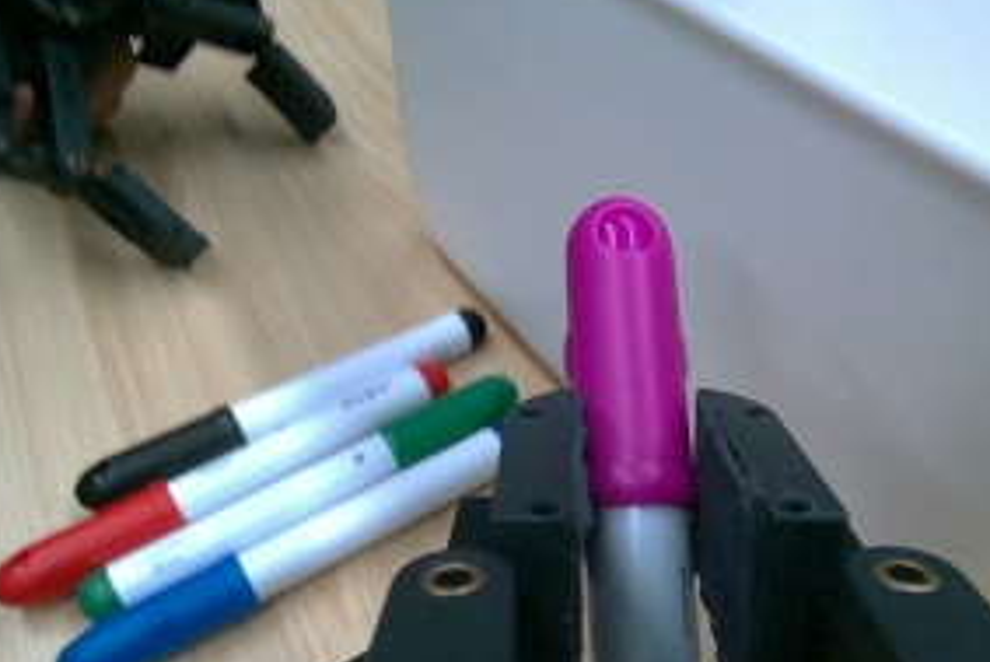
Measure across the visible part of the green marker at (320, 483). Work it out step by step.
True span ≈ 13.3 cm
Edges: (80, 604), (512, 388)
Span in pixels = √((512 − 80)² + (604 − 388)²) = 483 px
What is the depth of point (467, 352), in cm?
27.1
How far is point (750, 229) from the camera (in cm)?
14.9
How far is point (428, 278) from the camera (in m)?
0.30
